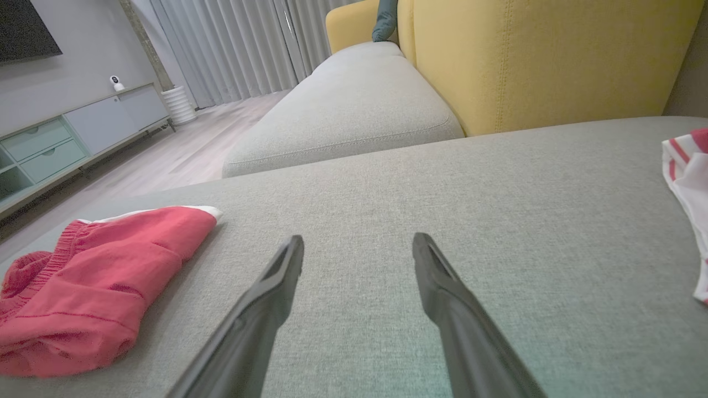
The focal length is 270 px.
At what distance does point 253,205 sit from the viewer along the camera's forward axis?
0.308m

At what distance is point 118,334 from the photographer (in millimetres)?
164

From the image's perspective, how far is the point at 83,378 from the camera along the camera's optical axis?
0.174 metres

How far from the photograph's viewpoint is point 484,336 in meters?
0.065

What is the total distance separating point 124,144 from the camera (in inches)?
92.68

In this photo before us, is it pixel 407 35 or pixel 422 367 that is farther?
pixel 407 35

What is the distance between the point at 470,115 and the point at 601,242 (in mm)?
442

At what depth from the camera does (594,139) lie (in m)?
0.291

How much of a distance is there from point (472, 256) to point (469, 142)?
21.3 centimetres

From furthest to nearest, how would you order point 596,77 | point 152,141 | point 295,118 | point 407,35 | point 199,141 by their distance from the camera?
point 152,141, point 199,141, point 407,35, point 295,118, point 596,77

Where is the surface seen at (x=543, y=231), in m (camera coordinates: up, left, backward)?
(-0.007, -0.133, -0.190)

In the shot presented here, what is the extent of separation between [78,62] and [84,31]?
1.030 feet

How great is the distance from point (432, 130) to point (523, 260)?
426 mm

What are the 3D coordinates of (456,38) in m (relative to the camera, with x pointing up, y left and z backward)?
(0.392, -0.219, -0.574)

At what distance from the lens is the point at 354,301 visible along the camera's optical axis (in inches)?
6.88

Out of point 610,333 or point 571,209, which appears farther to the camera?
point 571,209

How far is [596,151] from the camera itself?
0.267 m

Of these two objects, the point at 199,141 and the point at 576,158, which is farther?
the point at 199,141

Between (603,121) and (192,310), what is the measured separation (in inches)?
20.29

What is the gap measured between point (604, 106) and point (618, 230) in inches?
14.94

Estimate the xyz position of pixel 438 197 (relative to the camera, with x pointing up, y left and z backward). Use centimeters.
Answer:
(2.1, -7.6, -24.4)

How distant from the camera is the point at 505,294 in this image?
0.158 m

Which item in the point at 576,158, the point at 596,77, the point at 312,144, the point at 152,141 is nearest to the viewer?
the point at 576,158
